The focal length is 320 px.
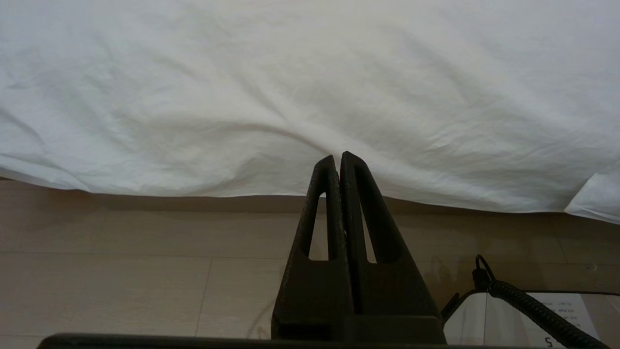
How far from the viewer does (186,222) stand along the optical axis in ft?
2.808

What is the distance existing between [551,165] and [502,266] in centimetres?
48.2

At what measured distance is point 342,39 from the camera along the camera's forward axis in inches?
13.64

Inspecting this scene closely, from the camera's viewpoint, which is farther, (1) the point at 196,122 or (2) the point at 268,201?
(2) the point at 268,201

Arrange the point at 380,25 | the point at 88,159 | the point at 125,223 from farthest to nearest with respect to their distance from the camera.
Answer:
the point at 125,223
the point at 88,159
the point at 380,25

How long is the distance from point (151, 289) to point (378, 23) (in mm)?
758

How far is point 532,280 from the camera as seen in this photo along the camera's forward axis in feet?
2.430

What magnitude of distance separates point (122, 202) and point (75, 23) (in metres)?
0.611

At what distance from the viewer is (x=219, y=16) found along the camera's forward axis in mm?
357

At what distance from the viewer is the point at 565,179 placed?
38.6cm

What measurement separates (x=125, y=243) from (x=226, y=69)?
681 millimetres

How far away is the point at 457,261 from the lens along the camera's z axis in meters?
0.772

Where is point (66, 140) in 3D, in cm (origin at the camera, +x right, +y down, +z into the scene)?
(-30.8, -4.7, 39.5)

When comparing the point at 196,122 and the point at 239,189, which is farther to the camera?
the point at 239,189

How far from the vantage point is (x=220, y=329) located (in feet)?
2.329

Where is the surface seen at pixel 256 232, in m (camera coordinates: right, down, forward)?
(-0.142, 0.142, 0.829)

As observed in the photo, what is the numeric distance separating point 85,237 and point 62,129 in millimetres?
584

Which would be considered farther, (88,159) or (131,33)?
(88,159)

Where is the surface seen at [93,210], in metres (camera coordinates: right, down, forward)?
(-0.618, 0.089, 0.892)

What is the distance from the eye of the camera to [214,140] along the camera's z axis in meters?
0.386

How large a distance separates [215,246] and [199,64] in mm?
558

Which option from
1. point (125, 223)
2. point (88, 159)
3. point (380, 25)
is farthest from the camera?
point (125, 223)

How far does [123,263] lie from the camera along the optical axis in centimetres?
79.9
